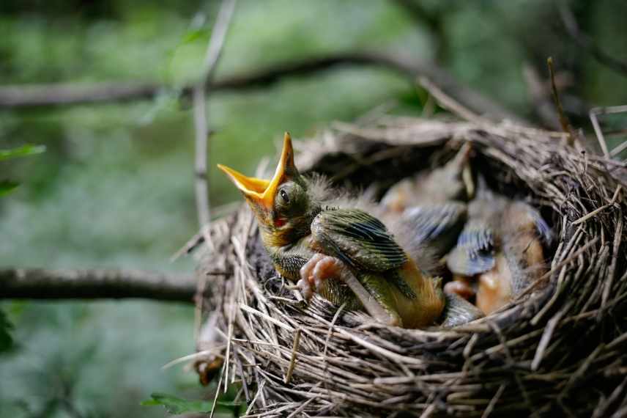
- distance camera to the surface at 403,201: 0.379 m
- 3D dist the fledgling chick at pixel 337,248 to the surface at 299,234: 0.024 m
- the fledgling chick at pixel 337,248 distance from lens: 0.289 m
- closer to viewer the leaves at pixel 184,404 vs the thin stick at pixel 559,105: The leaves
